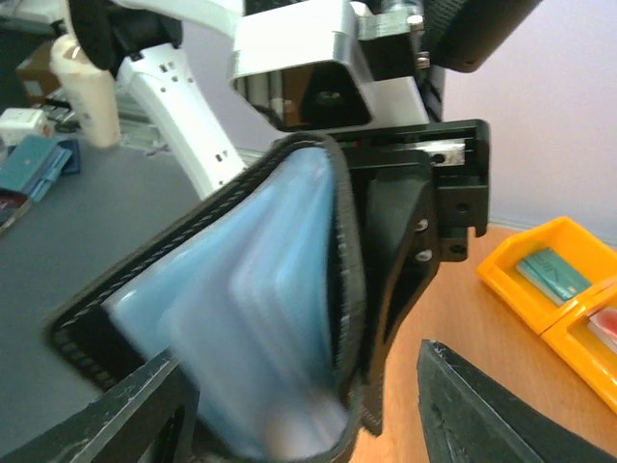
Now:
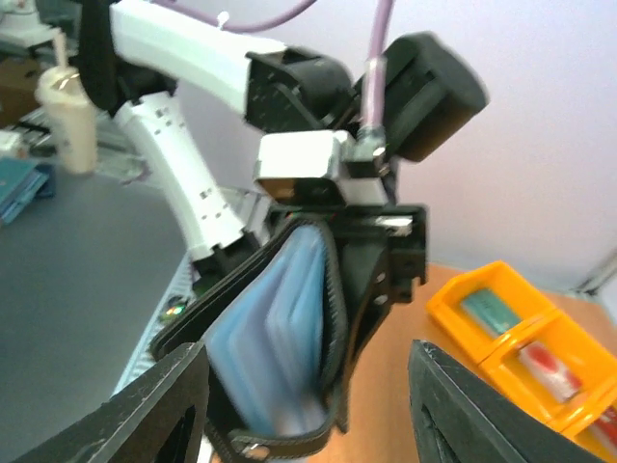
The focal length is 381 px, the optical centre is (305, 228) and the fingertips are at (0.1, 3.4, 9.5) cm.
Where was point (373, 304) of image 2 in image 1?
[414, 261]
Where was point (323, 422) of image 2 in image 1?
[344, 428]
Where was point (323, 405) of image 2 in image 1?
[343, 404]
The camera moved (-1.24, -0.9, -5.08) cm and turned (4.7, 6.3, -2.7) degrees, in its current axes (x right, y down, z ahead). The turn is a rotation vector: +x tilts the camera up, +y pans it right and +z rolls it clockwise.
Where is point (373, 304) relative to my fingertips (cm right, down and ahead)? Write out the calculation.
Match in image 1: (414, 261)
Lens distortion: small
Without the rotation = (414, 261) rotated by (-4.7, -6.3, 2.7) degrees = (368, 296)
Shift in y = 296 − 304 = -8 px, too small to triangulate
Estimated depth ≈ 22.8 cm
Right of the camera = (x − centre x) × depth / focal length = (373 − 305) × 22.8 / 381 = 4.1 cm
Down from the camera = (y − centre y) × depth / focal length = (304 − 228) × 22.8 / 381 = 4.5 cm
Offset = (right, down, depth) − fingertips = (4.1, 4.5, 22.8) − (0.1, 3.4, 9.5) = (4.0, 1.1, 13.3) cm
Between the fingers? no
